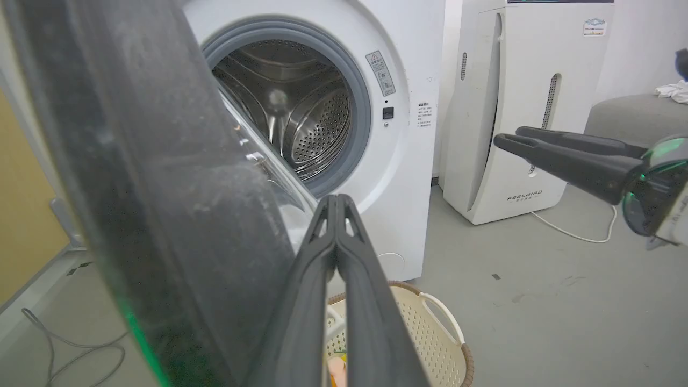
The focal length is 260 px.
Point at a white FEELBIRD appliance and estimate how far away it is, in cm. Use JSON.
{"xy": [516, 107], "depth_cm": 72.1}
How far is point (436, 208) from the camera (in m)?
1.056
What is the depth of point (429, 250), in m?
0.849
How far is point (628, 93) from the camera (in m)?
1.132
